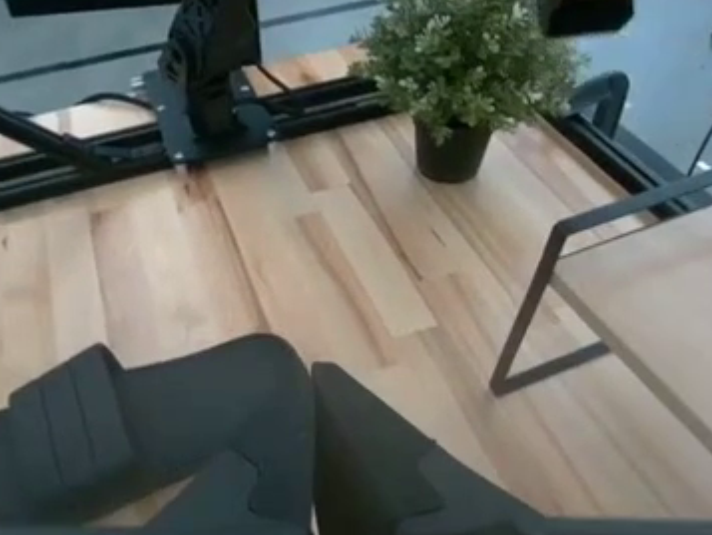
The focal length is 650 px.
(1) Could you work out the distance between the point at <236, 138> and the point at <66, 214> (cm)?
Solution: 20.7 cm
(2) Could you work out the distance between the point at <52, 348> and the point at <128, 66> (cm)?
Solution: 224.0 cm
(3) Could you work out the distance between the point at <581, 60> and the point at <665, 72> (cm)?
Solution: 224.4 cm
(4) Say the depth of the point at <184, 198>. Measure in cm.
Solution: 68.4 cm
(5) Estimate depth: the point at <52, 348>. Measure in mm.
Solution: 537 mm
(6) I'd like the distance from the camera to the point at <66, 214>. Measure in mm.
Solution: 663 mm
